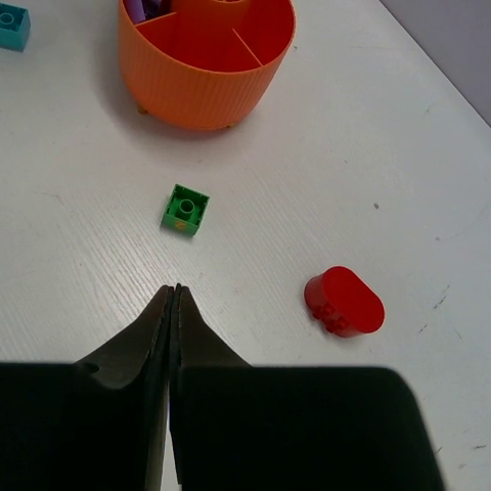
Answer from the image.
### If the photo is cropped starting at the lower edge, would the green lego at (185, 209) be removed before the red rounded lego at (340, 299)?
no

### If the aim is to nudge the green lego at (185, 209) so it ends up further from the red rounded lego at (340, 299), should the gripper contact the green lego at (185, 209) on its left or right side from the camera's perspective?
right

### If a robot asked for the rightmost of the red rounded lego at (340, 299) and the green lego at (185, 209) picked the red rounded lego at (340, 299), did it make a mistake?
no

